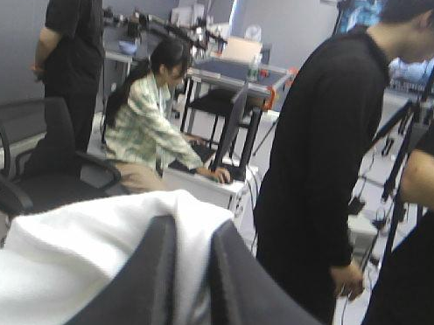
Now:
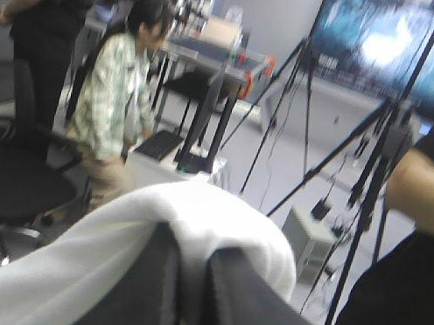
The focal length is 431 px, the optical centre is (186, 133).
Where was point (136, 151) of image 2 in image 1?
[171, 166]
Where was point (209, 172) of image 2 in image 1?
[242, 180]
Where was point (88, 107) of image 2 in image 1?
[123, 133]
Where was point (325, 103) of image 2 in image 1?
hidden
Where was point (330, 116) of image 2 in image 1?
hidden
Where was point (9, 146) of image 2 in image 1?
[53, 173]
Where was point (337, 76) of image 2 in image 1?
hidden
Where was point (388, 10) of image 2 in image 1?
hidden
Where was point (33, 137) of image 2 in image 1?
[74, 163]
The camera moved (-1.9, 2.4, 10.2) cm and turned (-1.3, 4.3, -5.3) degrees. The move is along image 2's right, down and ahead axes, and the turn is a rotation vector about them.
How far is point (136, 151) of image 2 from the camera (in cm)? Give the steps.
Match in image 1: (171, 166)
Lens distortion: small
Corrected for the turn = (171, 166) rotated by (1.3, -4.3, 5.3) degrees = (136, 153)
Parallax in y = 153 - 151 = 2 px, too small to triangulate
Estimated depth ~ 214.3 cm
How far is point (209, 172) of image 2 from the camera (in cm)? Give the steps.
Match in image 1: (242, 180)
Lens distortion: small
Corrected for the turn = (242, 180) rotated by (1.3, -4.3, 5.3) degrees = (205, 173)
Parallax in x = 205 - 209 = -4 px, too small to triangulate
Estimated depth ~ 220.3 cm
